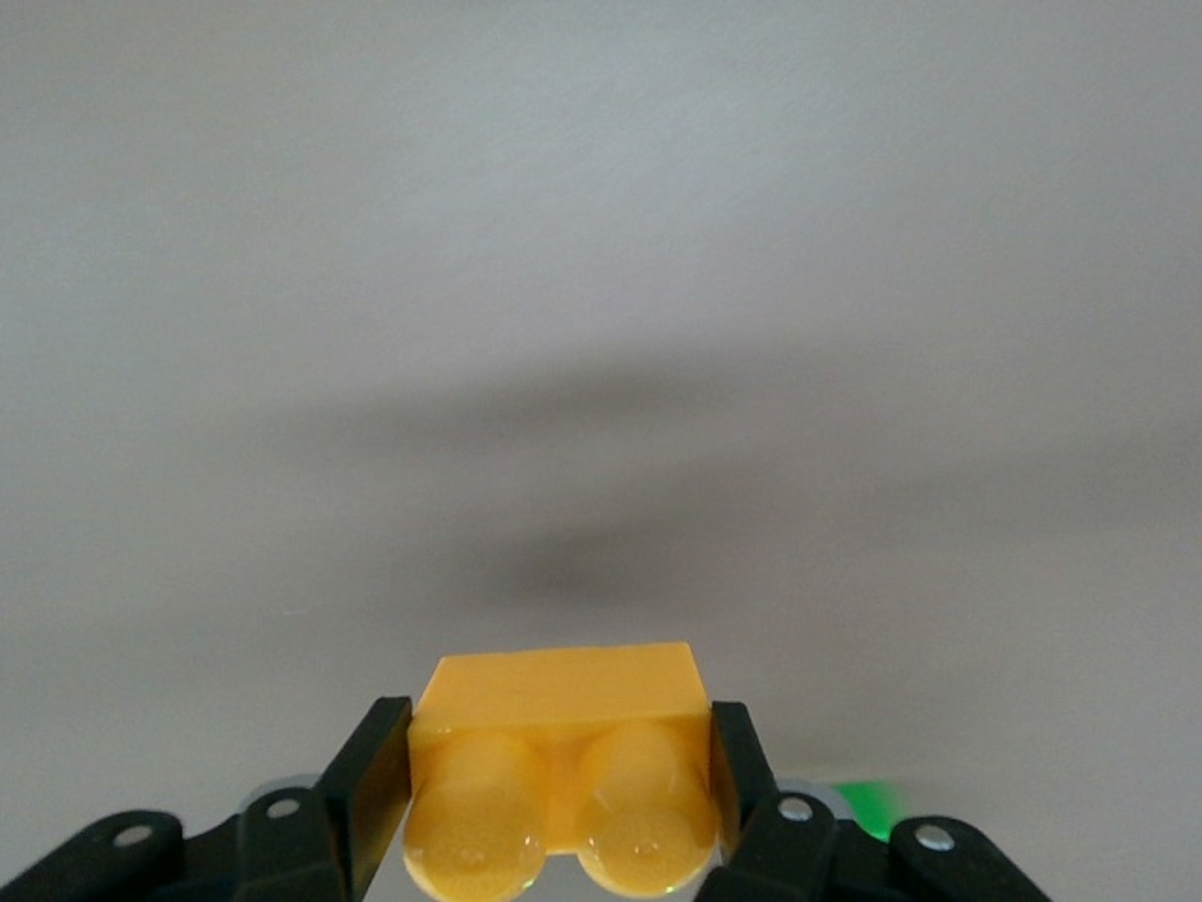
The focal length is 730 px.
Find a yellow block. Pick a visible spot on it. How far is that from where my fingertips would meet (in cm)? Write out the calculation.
Where the fingertips would meet: pixel (561, 734), depth ≈ 16.4 cm
Yellow block: pixel (566, 750), depth ≈ 14.5 cm
Forward = object depth − fingertip depth = 14.5 − 16.4 = -1.9 cm
Right of the fingertips ≈ 0.2 cm
Down from the fingertips ≈ -0.4 cm
Straight-line distance = √(forward² + right² + down²) = √((-1.9)² + 0.2² + (-0.4)²) = 2.0 cm
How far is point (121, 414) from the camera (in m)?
0.32
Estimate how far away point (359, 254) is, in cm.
30.7
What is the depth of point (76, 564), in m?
0.34
